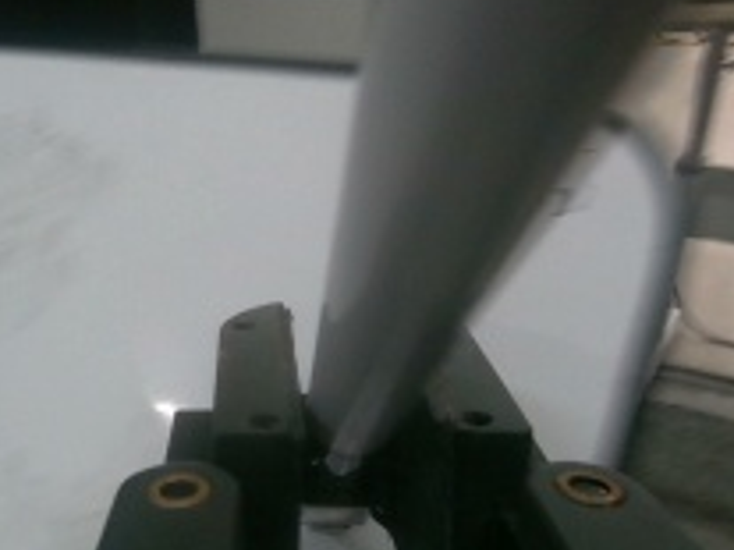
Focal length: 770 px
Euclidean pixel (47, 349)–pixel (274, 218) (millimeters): 53
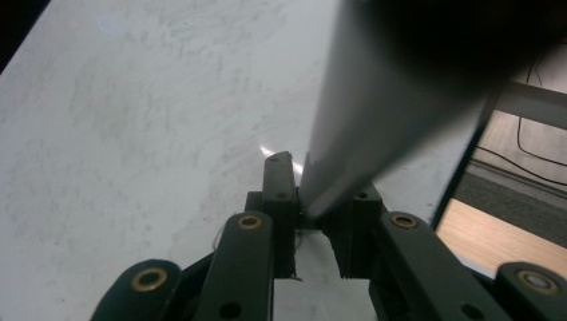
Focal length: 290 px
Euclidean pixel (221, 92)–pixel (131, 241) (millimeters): 95
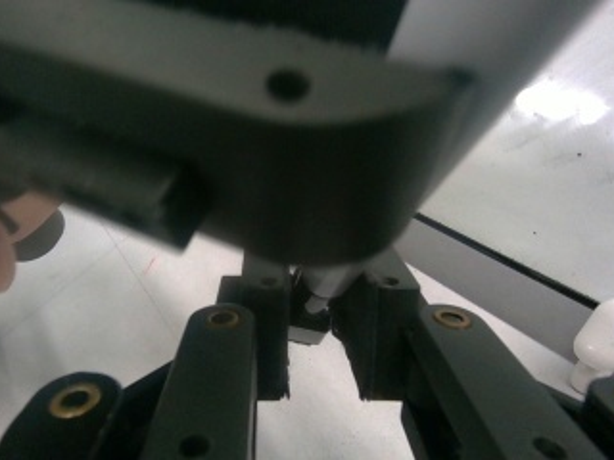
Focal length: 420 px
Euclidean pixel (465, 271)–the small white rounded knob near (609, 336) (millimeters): 67
